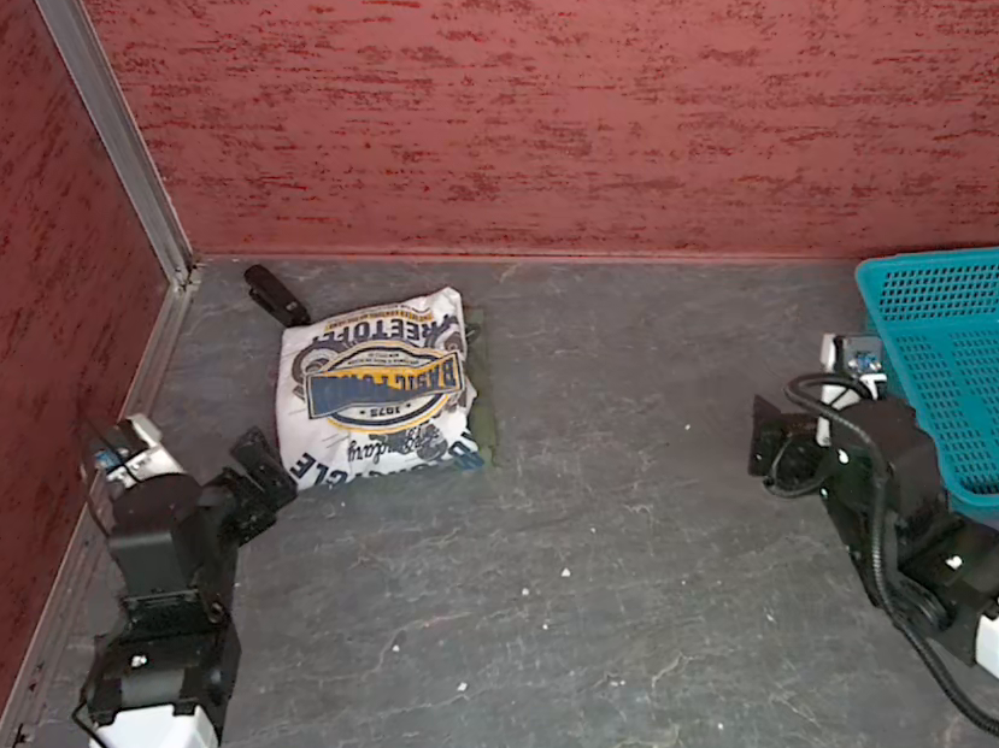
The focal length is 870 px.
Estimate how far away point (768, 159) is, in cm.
113.7
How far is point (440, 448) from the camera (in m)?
0.970
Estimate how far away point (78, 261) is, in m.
1.024
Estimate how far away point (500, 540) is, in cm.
96.6
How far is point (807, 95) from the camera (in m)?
1.062
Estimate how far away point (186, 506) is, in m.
0.593
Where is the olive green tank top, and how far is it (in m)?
(474, 322), 1.132 m
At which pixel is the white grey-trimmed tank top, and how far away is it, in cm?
(365, 389), 99.5 cm
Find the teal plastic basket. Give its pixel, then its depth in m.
(997, 355), 1.142 m
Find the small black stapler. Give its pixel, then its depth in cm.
(264, 289), 116.3 cm
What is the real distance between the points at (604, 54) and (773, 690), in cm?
71.4
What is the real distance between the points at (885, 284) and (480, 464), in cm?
56.3
